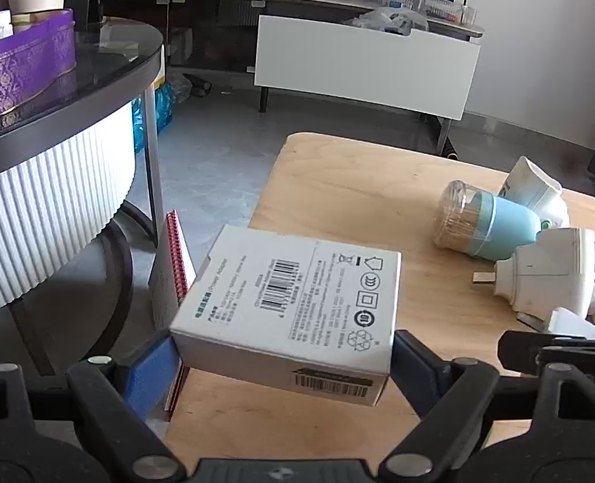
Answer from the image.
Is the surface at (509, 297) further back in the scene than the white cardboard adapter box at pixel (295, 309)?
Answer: Yes.
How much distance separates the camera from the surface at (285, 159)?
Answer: Around 37.4 cm.
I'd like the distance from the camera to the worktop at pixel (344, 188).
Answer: Around 34.5 cm.
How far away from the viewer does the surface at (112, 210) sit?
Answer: Around 51.1 cm.
